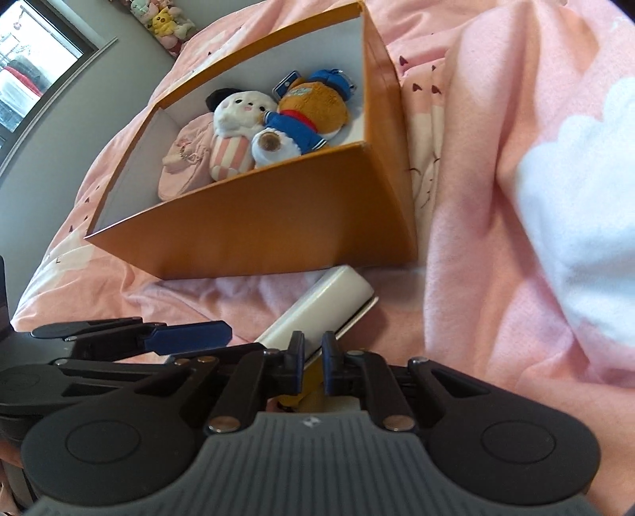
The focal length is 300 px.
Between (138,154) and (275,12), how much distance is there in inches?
14.12

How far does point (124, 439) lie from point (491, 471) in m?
0.071

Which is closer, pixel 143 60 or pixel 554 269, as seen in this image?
pixel 554 269

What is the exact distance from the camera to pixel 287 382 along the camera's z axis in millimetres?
89

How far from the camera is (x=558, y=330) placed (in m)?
0.105

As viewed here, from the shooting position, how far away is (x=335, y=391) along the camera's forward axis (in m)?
0.089

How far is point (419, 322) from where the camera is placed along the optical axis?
0.188 metres

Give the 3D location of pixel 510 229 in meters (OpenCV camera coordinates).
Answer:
(0.109, -0.021, 0.138)

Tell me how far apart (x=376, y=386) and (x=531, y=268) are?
11.8 cm

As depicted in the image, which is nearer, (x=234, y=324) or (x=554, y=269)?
(x=554, y=269)

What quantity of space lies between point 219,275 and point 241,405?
0.231 meters

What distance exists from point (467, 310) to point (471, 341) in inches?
0.65

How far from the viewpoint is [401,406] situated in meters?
0.062

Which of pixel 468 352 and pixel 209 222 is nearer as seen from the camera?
pixel 468 352

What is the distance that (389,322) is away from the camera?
198mm

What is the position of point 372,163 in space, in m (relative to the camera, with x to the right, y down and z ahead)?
(0.025, -0.045, 0.121)

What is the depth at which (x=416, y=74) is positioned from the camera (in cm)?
25.9

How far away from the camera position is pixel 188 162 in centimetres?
30.2

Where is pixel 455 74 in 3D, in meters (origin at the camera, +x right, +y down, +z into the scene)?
(0.090, -0.124, 0.145)

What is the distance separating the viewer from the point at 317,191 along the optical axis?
14.5 cm

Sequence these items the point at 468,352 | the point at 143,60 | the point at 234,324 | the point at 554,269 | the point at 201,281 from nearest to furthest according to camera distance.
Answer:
the point at 554,269 < the point at 468,352 < the point at 234,324 < the point at 201,281 < the point at 143,60

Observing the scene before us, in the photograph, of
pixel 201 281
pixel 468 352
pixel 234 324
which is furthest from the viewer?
pixel 201 281

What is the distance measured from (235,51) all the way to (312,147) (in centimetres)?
14.5
